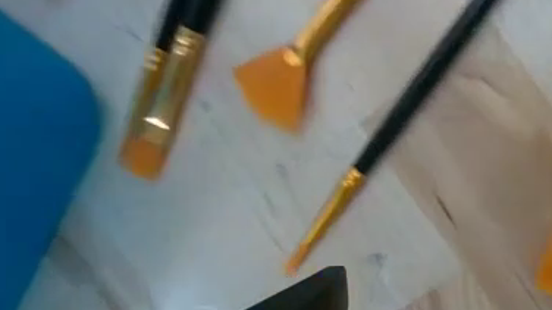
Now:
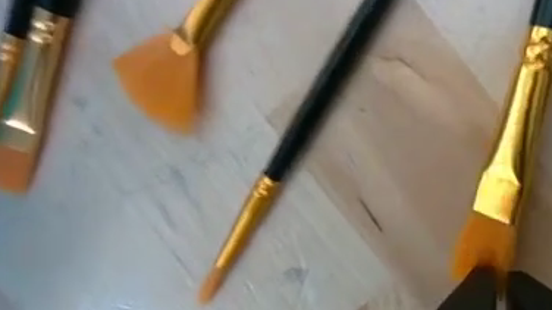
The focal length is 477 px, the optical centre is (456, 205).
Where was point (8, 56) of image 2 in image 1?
[153, 65]
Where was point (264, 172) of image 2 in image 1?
[353, 165]
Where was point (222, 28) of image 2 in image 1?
[328, 46]
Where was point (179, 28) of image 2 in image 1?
[292, 44]
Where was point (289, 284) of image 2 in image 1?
[369, 266]
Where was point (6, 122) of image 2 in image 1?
[146, 119]
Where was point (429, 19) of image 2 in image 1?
[505, 43]
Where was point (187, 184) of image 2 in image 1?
[288, 176]
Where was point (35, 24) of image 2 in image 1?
[178, 39]
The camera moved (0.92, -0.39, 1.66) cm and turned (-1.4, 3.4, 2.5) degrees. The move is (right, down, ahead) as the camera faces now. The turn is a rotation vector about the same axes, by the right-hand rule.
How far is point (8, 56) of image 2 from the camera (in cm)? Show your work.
Match in image 1: (153, 65)
Lens distortion: too large to triangulate
Estimated depth ≈ 10.8 cm
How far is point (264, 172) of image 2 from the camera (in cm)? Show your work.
Match in image 1: (353, 165)
Lens distortion: small
Corrected for the turn = (353, 165) rotated by (1.4, -3.4, -2.5) degrees = (321, 158)
Shift in x = 321 − 264 = 57 px
Pixels from centre = 321 − 456 = -135 px
Depth = (focal length × move right − pixels from centre × move ahead) ÷ shift = (477 × 0.92 − (-135) × 1.66) ÷ 57 = (438.84 − (-224.1)) ÷ 57 = 662.94 ÷ 57 = 11.6 cm
